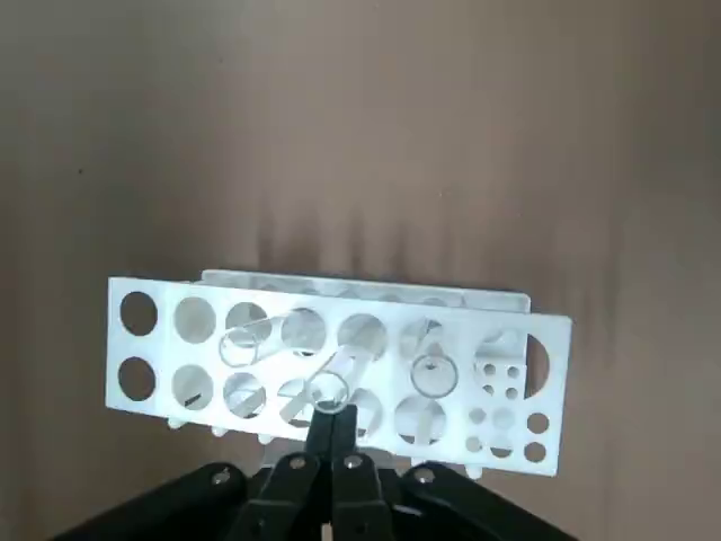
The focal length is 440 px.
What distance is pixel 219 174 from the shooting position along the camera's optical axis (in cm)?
30.8

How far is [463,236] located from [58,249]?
12.08 inches

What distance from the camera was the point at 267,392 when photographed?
0.673ft

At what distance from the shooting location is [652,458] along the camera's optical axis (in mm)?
264

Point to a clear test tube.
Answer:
(338,379)

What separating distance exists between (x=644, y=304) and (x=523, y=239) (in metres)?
0.081

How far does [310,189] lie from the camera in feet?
0.969

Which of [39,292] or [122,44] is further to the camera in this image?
[39,292]

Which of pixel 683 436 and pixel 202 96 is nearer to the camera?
pixel 683 436

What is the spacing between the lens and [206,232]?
0.311 m

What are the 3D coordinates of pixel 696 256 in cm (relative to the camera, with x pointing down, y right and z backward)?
(-0.9, 19.7, -25.4)

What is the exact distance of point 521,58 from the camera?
266mm

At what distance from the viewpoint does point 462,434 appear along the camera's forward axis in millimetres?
190

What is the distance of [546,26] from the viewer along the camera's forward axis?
263mm

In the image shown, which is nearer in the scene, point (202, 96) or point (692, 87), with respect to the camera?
point (692, 87)

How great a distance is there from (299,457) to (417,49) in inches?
10.16

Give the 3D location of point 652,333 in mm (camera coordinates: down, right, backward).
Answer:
(37, 175, -261)

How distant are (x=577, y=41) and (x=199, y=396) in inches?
11.64
